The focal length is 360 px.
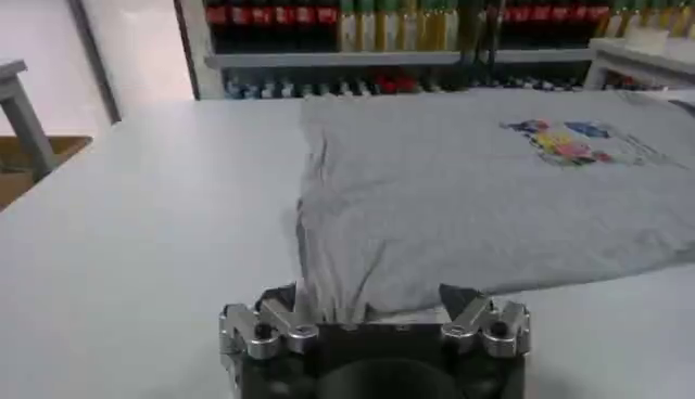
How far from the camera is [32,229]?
28.5cm

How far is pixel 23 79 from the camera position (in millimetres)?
1736

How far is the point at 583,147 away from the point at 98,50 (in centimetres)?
205.5

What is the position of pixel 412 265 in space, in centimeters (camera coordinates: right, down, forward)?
(4.5, 4.3, 25.2)

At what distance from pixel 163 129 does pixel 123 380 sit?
0.37 m

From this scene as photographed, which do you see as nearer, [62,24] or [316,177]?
[316,177]

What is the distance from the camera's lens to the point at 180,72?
1.78 meters

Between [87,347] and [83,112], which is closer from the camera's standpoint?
[87,347]

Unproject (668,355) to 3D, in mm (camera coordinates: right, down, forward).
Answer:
(173, 82, 194)

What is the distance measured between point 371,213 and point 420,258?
0.07 meters

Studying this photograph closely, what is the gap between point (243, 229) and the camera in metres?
0.29

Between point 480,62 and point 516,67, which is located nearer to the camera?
point 480,62

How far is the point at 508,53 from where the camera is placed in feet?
4.20

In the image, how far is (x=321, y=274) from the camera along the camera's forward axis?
244 millimetres

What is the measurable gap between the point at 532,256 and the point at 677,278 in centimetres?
9.5

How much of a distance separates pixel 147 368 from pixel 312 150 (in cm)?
28.0

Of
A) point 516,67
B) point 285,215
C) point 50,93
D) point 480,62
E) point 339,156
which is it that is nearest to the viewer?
point 285,215

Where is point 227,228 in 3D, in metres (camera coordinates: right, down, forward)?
(-0.097, 0.019, 0.288)

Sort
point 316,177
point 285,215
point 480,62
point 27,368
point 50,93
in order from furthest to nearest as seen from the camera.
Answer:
point 50,93 > point 480,62 > point 316,177 > point 285,215 > point 27,368

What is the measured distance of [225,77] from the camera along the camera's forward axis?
144.9 centimetres

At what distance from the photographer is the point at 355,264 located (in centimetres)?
25.3

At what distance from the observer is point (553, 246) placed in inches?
10.62

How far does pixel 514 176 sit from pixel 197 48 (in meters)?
1.13
